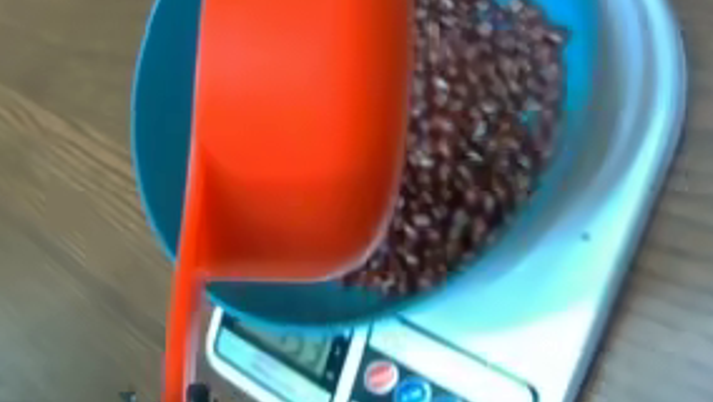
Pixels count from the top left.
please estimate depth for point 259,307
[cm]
Somewhere near 26.0 cm.
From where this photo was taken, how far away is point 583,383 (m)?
I'd estimate 0.300 m.
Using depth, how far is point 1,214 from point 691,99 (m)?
Around 0.401 m.
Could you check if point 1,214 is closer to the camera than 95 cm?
yes
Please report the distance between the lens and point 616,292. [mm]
Its depth is about 288 mm.
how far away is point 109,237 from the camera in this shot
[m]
Approximately 0.442 m.
